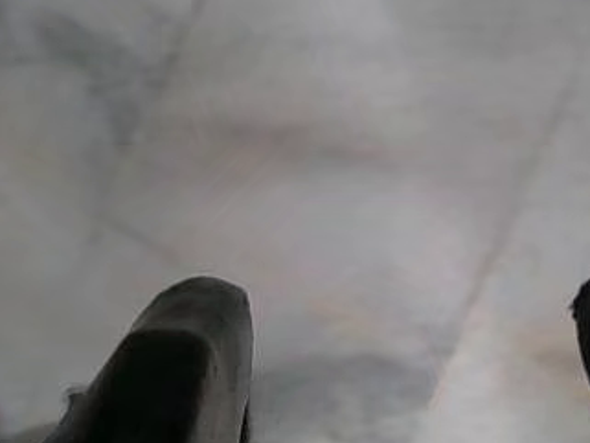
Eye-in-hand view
[INFO] point (x=236, y=217) camera distance: 0.636m
[INFO] true distance point (x=236, y=217) to point (x=296, y=192): 0.056m
[INFO] Euclidean point (x=320, y=114)–point (x=350, y=160): 0.046m
[INFO] point (x=350, y=160) camera distance: 0.632m
[INFO] depth reading for point (x=296, y=192): 0.634m
[INFO] Distance (point (x=524, y=217), point (x=462, y=219)): 0.053m
[INFO] point (x=476, y=182) depth estimate: 0.629m
